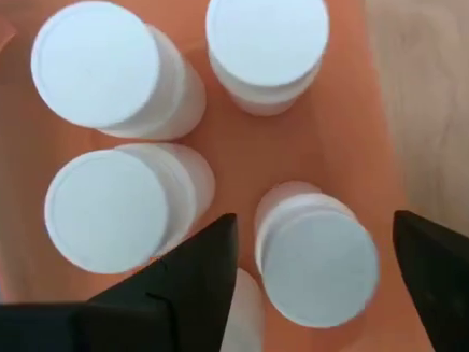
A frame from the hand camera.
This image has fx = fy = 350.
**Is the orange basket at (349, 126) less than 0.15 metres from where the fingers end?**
Yes.

